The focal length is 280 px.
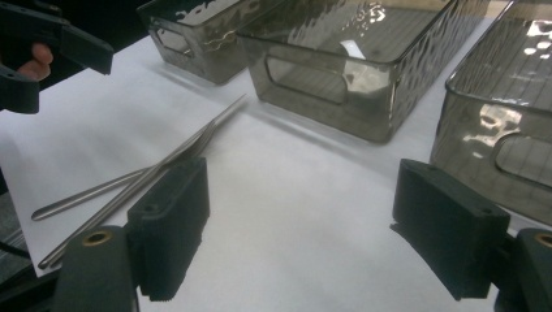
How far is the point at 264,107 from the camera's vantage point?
30.3cm

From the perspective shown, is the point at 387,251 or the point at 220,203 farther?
the point at 220,203

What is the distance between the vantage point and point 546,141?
0.445 ft

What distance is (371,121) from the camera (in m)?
0.220

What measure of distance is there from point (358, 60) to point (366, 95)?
28 mm

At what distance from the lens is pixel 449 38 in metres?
0.253

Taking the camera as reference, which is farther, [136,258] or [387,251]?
[387,251]

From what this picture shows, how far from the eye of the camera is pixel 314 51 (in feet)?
0.687

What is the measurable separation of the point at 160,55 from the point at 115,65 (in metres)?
0.096

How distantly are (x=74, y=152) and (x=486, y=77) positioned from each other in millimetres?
419

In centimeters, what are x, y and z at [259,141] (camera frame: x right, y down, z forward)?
(-1.5, -1.4, 26.9)

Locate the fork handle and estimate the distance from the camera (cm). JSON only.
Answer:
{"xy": [78, 198], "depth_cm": 26.5}

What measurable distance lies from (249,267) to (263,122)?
14.6 centimetres

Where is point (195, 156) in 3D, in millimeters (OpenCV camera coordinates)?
(-77, 1, 273)

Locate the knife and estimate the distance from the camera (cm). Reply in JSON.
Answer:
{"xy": [221, 117], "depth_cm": 30.6}

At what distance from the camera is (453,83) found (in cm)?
16.4

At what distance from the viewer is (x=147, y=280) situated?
0.067 meters

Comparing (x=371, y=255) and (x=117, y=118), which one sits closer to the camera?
(x=371, y=255)

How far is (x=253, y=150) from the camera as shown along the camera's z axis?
10.35 inches
